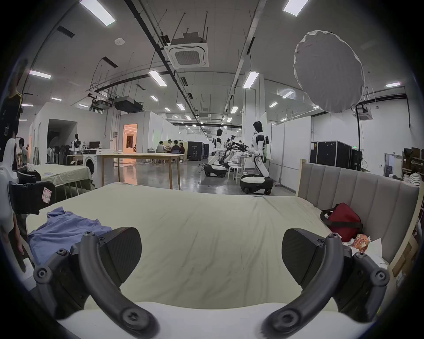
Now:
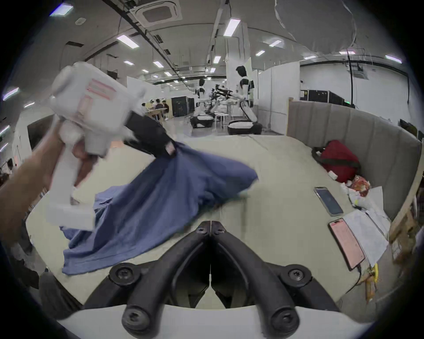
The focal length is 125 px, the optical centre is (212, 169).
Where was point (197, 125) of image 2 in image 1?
[211, 174]
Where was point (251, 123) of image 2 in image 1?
[263, 178]
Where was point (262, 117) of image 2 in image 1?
[274, 171]
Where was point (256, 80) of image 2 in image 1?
[269, 133]
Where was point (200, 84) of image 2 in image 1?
[217, 134]
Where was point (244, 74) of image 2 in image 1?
[260, 130]
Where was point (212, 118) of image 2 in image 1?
[226, 168]
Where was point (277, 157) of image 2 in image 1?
[289, 222]
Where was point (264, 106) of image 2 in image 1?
[276, 160]
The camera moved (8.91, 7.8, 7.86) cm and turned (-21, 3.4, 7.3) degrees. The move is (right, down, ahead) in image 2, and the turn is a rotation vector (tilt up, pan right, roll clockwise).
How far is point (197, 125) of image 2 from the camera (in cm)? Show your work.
Same point in image 1: (211, 174)
Lens distortion: small
Without the rotation = (211, 174) rotated by (21, -3.4, -7.3) degrees = (201, 127)
Shift in x = 201 − 197 = 4 px, too small to triangulate
Estimated depth ≈ 361.1 cm
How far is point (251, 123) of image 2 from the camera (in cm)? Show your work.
Same point in image 1: (263, 178)
Lens distortion: small
Without the rotation = (263, 178) rotated by (21, -3.4, -7.3) degrees = (255, 125)
Shift in x = 255 − 251 = 4 px, too small to triangulate
Estimated depth ≈ 231.0 cm
